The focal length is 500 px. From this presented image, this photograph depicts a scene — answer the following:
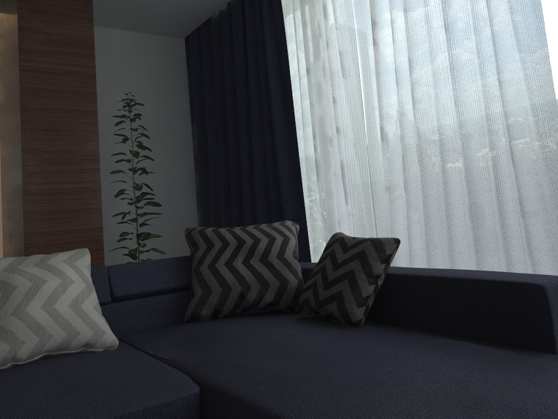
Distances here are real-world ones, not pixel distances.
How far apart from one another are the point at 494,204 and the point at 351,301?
93cm

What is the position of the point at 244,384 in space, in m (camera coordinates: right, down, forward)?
(-0.10, 0.48, 1.43)

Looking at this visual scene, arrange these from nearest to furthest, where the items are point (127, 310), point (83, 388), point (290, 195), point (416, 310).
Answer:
point (83, 388)
point (416, 310)
point (127, 310)
point (290, 195)

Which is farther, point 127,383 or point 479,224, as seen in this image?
point 479,224

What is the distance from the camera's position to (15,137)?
3095 mm

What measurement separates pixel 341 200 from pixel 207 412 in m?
1.89

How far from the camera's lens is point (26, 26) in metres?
2.96

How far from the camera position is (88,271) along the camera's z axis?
2093 millimetres

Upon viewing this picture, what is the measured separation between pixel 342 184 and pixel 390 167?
463 mm

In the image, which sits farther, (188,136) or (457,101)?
(188,136)

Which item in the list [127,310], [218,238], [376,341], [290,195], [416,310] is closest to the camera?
[376,341]

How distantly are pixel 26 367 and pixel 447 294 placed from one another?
148cm

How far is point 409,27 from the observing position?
2586 millimetres

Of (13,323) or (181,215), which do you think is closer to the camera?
(13,323)

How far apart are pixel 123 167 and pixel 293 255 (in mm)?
2455

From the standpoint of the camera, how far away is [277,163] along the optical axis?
3.55 meters

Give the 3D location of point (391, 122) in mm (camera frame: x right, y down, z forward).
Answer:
(638, -495, 2785)

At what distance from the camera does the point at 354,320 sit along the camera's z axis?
74.9 inches

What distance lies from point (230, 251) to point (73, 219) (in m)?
1.25

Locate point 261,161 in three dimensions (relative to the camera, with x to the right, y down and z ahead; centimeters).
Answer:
(-14, -37, 377)

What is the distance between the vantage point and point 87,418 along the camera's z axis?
1.32 metres

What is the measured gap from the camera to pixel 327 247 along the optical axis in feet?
7.37

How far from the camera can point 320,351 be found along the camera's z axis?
160cm
